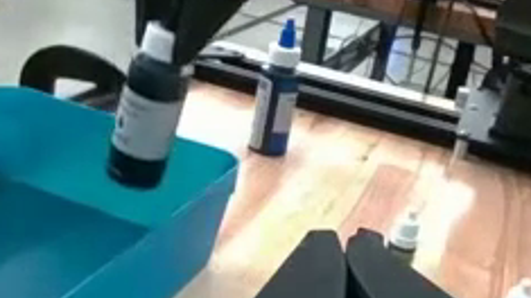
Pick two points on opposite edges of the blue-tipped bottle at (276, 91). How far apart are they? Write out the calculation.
Physical size ≈ 11.7 cm
Edges: (268, 155), (286, 23)
Apparent size = sqrt((286 - 268)^2 + (155 - 23)^2) = 133 px
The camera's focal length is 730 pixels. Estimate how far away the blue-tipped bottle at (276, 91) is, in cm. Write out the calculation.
Depth = focal length * physical size / apparent size = 730 * 11.7 / 133 = 64.2 cm
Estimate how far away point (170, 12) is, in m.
0.386
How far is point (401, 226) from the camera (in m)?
0.499
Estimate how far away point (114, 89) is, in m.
0.686
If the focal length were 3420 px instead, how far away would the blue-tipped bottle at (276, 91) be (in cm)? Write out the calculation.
Depth = focal length * physical size / apparent size = 3420 * 11.7 / 133 = 300.9 cm
